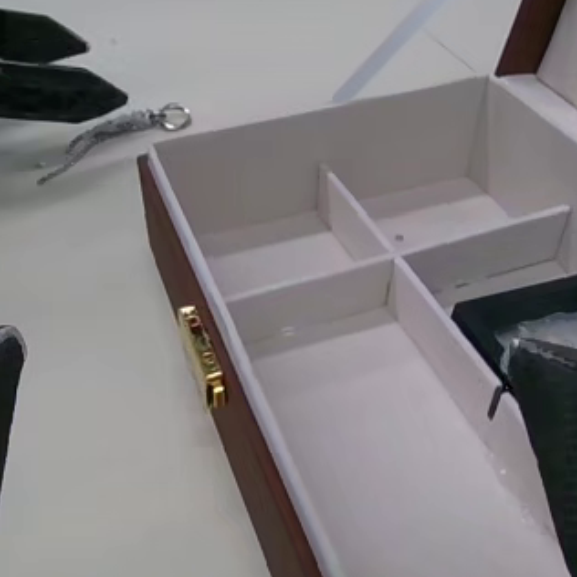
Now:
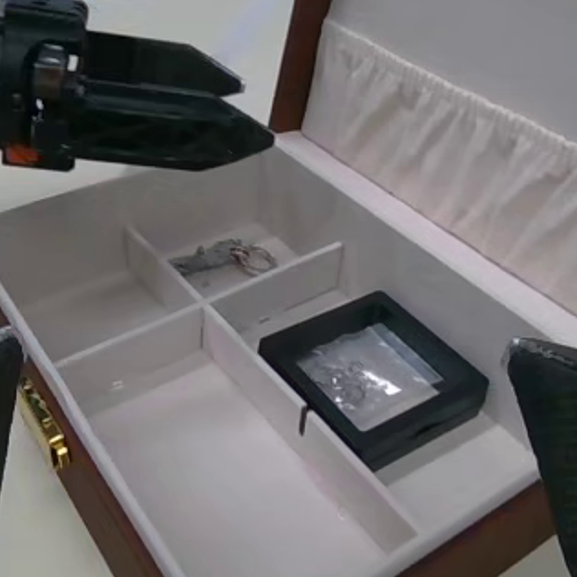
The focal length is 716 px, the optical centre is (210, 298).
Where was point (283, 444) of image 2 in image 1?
[466, 425]
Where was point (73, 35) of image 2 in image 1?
moved
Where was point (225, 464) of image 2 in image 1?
[395, 436]
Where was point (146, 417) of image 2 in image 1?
[315, 370]
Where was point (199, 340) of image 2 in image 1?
[385, 295]
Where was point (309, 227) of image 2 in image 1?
[530, 185]
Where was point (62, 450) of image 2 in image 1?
[219, 388]
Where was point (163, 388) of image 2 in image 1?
[337, 341]
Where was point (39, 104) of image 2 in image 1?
moved
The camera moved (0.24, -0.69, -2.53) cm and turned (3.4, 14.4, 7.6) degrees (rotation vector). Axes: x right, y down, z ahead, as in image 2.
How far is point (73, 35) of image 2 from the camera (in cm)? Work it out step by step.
In image 1: it moved, so can't triangulate
Depth by eye ≈ 25.9 cm
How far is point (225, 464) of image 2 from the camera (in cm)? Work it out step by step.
In image 1: (395, 436)
Lens distortion: small
Corrected for the turn = (395, 436) rotated by (-3.4, -14.4, -7.6) degrees = (232, 462)
Shift in x = 232 - 225 = 7 px, too small to triangulate
Depth by eye ≈ 27.3 cm
